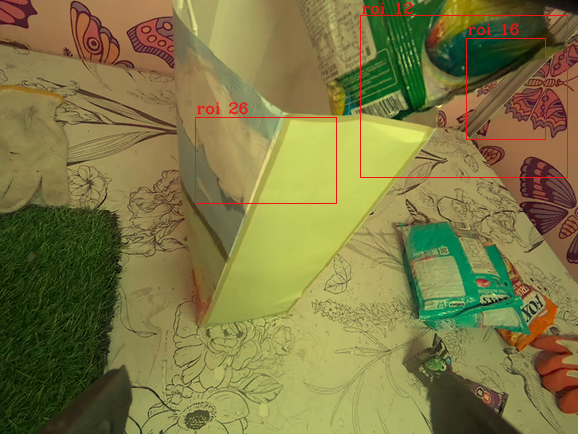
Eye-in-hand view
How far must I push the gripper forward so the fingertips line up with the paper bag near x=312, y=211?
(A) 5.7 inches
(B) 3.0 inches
(A)
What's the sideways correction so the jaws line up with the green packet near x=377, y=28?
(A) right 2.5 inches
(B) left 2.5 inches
(A)
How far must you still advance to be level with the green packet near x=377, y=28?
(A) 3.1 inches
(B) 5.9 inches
(B)
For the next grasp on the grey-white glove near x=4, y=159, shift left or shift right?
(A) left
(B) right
(A)
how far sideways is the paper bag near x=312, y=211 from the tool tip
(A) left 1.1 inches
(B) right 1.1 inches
(B)
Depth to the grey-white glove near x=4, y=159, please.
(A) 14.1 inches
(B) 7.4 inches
(A)
